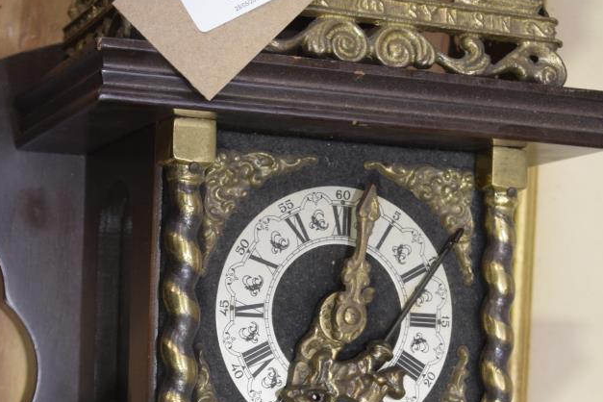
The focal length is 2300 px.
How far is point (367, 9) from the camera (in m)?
0.92
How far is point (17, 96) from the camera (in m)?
1.01
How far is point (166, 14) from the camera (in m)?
0.88
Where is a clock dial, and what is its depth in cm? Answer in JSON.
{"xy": [312, 266], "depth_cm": 93.8}
